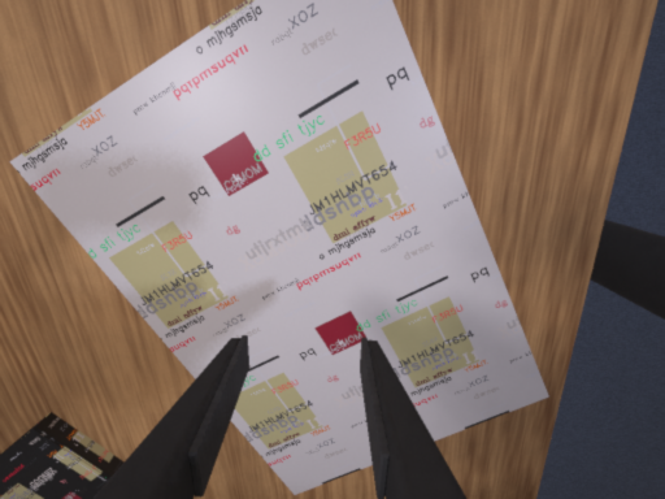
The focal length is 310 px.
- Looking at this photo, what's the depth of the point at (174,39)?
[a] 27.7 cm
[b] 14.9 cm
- [b] 14.9 cm
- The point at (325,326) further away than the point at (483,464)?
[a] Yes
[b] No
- [b] No
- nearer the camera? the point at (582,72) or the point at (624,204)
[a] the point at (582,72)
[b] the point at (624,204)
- [a] the point at (582,72)
